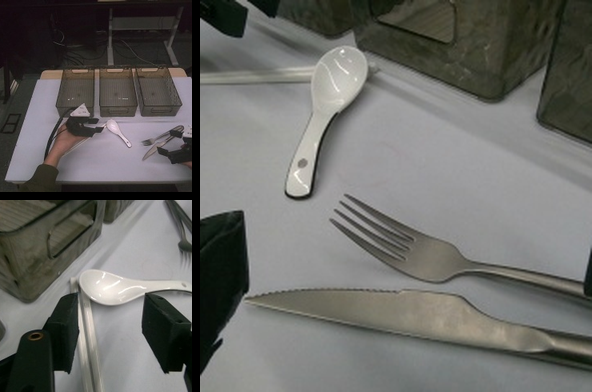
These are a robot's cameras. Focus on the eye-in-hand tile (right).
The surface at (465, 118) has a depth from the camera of 0.231m.
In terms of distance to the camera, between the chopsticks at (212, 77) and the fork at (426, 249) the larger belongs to the chopsticks.
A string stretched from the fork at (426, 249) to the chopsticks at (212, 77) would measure 0.264m.
